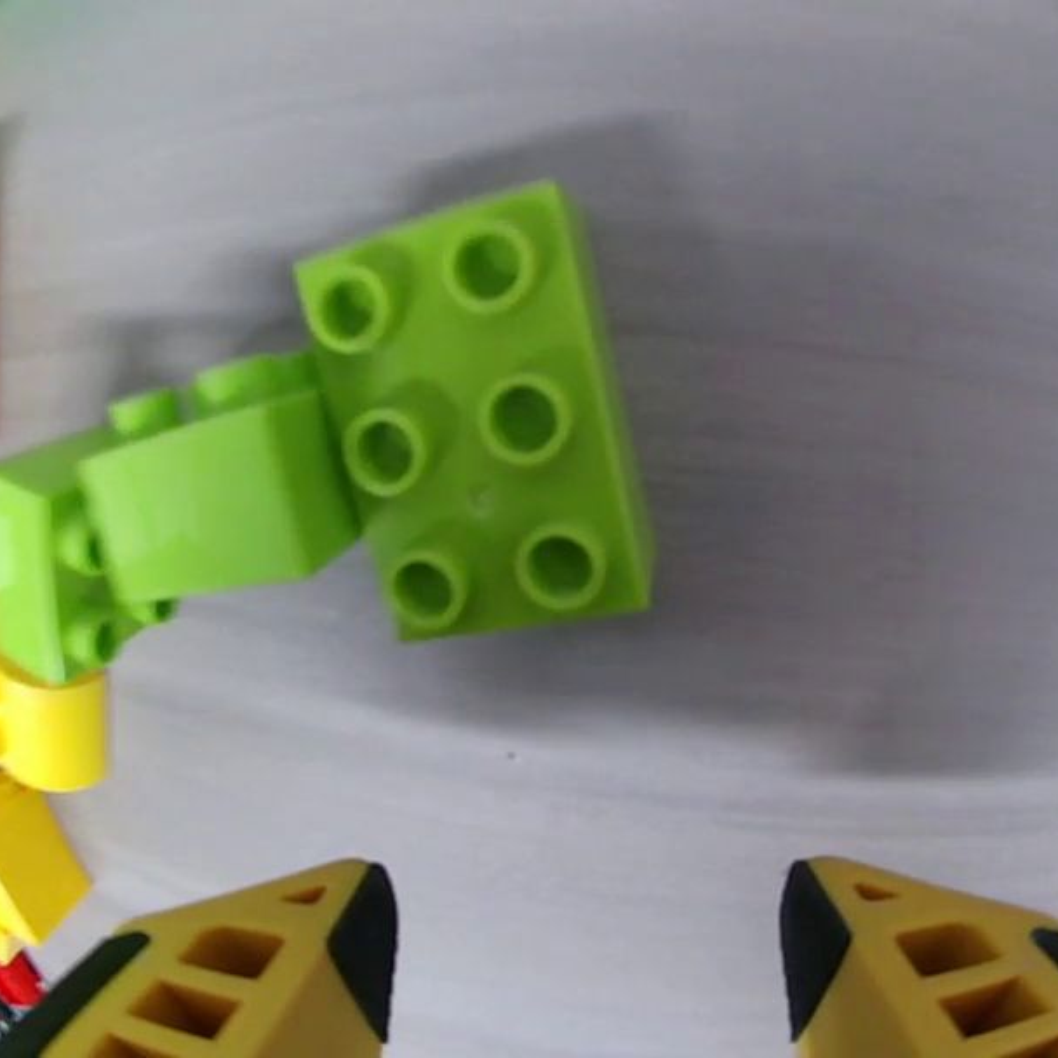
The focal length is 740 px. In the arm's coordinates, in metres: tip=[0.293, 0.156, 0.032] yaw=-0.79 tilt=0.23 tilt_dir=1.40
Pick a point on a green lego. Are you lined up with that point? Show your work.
Green lego: pixel (463, 357)
Spot straight below the gripper: (635, 803)
Gap right in the image ≈ -0.015 m
Gap up in the image ≈ 0.070 m
Image right, in the arm's axes = (cos(yaw), sin(yaw)) = (cos(-0.79), sin(-0.79)) = (0.704, -0.710)
Image up, in the arm's axes = (-sin(yaw), cos(yaw)) = (0.710, 0.704)
Move = gap right · image right + gap up · image up = -0.015 · (0.704, -0.710) + 0.070 · (0.710, 0.704) = (0.039, 0.060) m
New position = tip + move = (0.293, 0.156) + (0.039, 0.060) = (0.332, 0.216) m
Distance to move = √(0.039² + 0.060²) = 0.072 m
Lined up (within 0.02 m)? 0.072 ≥ 0.02, so no
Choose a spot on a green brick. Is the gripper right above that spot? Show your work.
Green brick: pixel (56, 618)
Spot straight below the gripper: (635, 803)
Gap right in the image ≈ -0.078 m
Gap up in the image ≈ 0.041 m
Image right, in the arm's axes = (cos(yaw), sin(yaw)) = (cos(-0.79), sin(-0.79)) = (0.704, -0.710)
Image up, in the arm's axes = (-sin(yaw), cos(yaw)) = (0.710, 0.704)
Move = gap right · image right + gap up · image up = -0.078 · (0.704, -0.710) + 0.041 · (0.710, 0.704) = (-0.026, 0.084) m
New position = tip + move = (0.293, 0.156) + (-0.026, 0.084) = (0.267, 0.240) m
Distance to move = √((-0.026)² + 0.084²) = 0.088 m
Lined up (within 0.02 m)? 0.088 ≥ 0.02, so no
